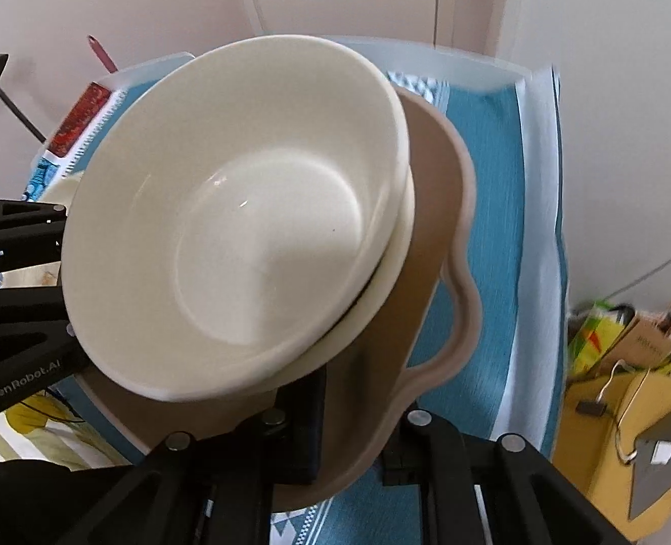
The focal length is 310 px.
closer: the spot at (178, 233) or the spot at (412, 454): the spot at (412, 454)
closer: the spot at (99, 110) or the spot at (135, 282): the spot at (135, 282)
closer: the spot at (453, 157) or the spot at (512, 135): the spot at (453, 157)
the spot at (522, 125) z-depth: 20.3 cm
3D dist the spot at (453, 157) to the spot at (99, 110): 57.6 cm
